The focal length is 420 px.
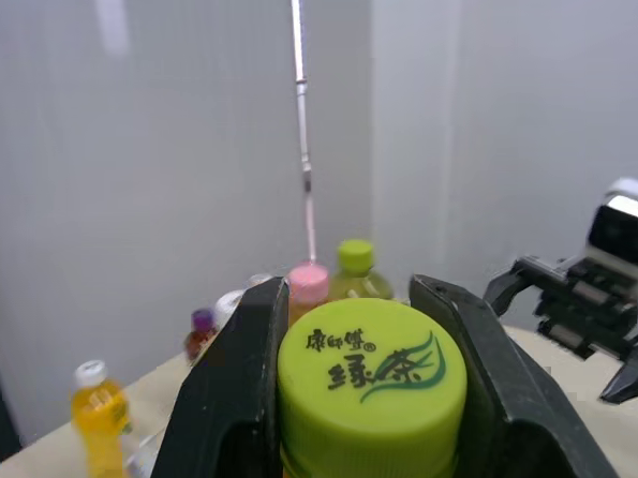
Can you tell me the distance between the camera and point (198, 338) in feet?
1.790

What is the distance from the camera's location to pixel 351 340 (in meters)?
0.072

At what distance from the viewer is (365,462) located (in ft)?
0.197

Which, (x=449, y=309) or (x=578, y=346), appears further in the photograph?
(x=578, y=346)

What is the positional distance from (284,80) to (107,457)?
0.876m

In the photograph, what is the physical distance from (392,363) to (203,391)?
3.0 cm

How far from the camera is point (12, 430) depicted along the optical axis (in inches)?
27.07

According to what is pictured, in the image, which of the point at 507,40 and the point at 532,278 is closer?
the point at 532,278

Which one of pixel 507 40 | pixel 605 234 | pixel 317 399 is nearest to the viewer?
pixel 317 399

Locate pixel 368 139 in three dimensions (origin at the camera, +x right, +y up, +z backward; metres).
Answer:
(0.114, 0.228, -0.974)

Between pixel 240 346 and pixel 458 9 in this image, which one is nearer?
pixel 240 346

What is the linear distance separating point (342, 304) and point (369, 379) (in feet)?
0.061

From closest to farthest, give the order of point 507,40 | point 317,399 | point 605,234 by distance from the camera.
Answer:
point 317,399
point 605,234
point 507,40

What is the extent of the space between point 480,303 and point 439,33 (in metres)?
1.018

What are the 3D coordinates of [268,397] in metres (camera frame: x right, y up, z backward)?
(-0.008, -0.024, -0.063)

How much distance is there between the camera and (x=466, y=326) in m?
0.074

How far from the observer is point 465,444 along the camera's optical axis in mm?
68

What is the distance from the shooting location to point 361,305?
0.080 meters

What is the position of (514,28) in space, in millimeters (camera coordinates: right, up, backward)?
(409, 441, -885)

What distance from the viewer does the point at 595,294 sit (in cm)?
25.5

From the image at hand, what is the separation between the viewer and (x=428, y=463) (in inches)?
2.48

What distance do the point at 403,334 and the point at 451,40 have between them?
1.026m

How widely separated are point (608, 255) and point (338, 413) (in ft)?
0.812
